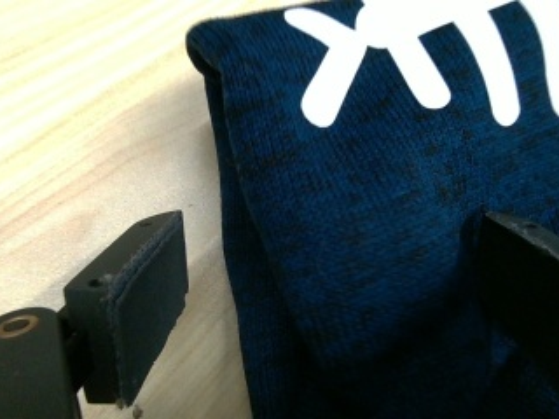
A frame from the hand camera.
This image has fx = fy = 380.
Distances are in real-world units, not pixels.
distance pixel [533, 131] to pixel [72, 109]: 0.142 metres
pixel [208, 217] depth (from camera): 0.123 metres
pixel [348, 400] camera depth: 0.085 metres
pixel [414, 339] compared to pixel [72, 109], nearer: pixel [414, 339]
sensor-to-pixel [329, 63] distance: 0.097 metres
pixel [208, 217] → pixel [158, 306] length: 0.046 metres
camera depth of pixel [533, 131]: 0.100 metres
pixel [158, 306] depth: 0.080 metres
